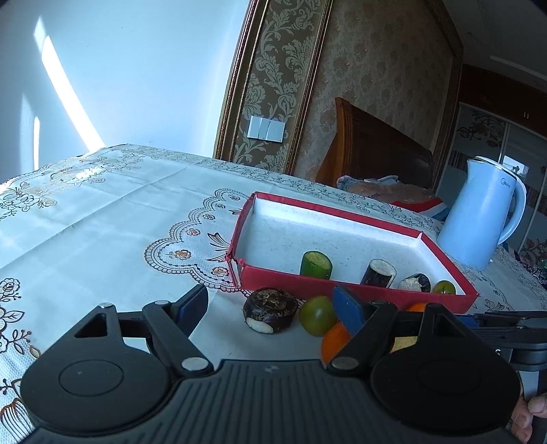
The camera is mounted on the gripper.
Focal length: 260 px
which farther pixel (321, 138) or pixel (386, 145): Pixel (386, 145)
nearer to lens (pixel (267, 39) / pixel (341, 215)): Pixel (341, 215)
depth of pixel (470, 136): 259.7 centimeters
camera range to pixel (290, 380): 5.4 centimeters
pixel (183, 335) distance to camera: 7.3 centimeters
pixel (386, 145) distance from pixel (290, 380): 177.1 centimeters
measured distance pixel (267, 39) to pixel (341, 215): 81.8 centimeters
